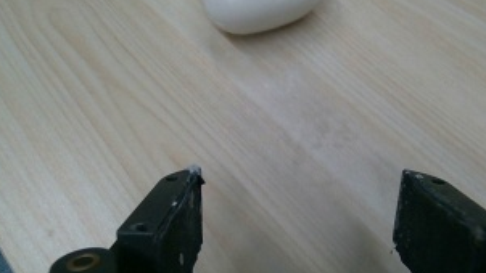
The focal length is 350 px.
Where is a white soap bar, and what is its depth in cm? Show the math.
Position in the image: (255, 2)
Opposite edges: (205, 4), (316, 4)
Apparent span = 316 − 205 = 111 px
Real span ≈ 4.7 cm
Distance = focal length × real span ÷ apparent span = 350 × 4.7 ÷ 111 = 14.8 cm
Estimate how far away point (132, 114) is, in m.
0.146
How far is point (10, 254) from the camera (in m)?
0.128
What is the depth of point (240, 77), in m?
0.150
